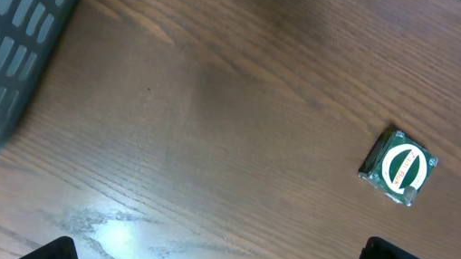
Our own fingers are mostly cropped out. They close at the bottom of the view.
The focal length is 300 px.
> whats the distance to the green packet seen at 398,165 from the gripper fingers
12.2 in
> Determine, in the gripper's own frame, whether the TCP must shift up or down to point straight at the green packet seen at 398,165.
down
